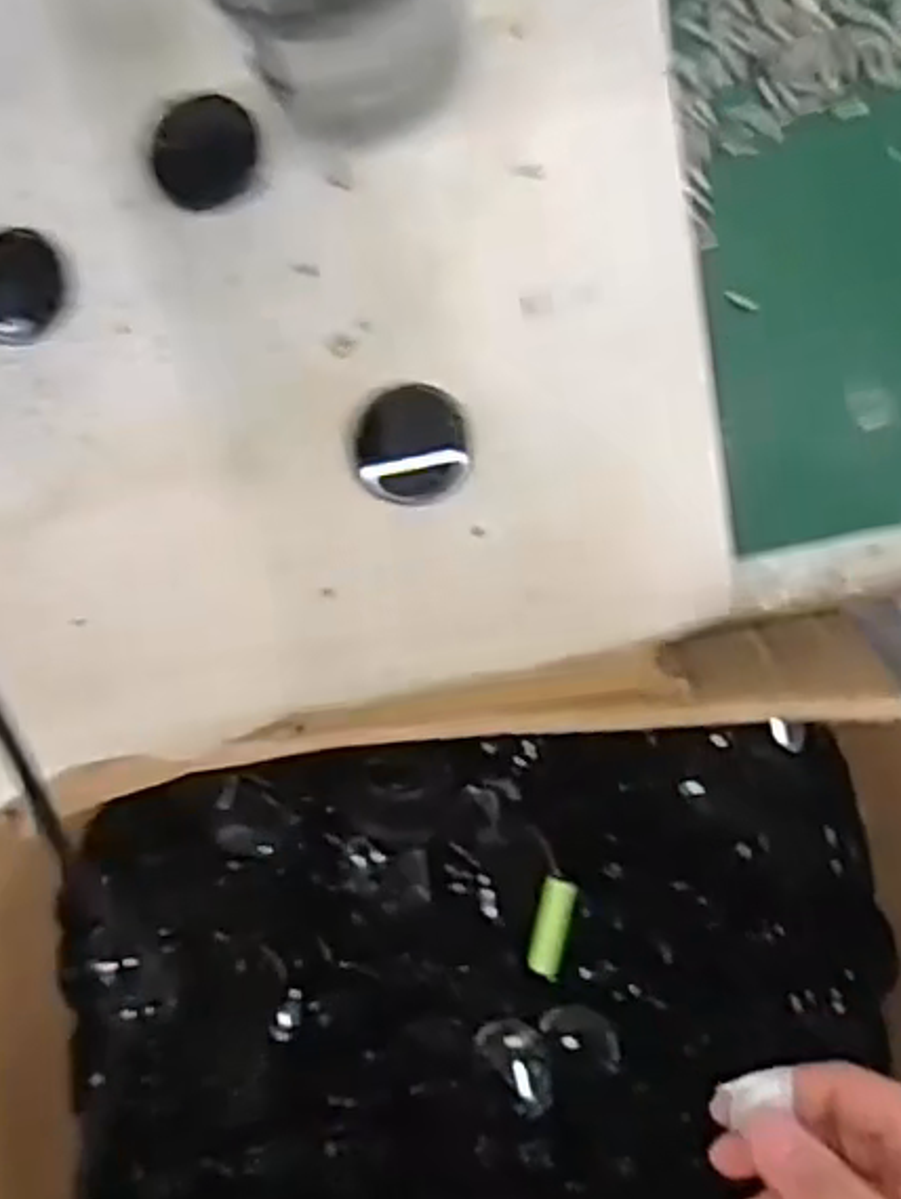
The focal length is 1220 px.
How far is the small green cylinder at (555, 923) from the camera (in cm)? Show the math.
Endpoints: (563, 879), (540, 978)
Actual span ~ 5.2 cm
Span in pixels = sqrt((563 - 540)**2 + (978 - 879)**2) = 102 px
Depth = focal length * actual span / span in pixels = 1220 * 5.2 / 102 = 62.2 cm
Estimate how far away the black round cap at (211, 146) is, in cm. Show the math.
Endpoints: (204, 94), (204, 213)
Actual span ~ 3.9 cm
Span in pixels = 213 - 94 = 119 px
Depth = focal length * actual span / span in pixels = 1220 * 3.9 / 119 = 40.0 cm
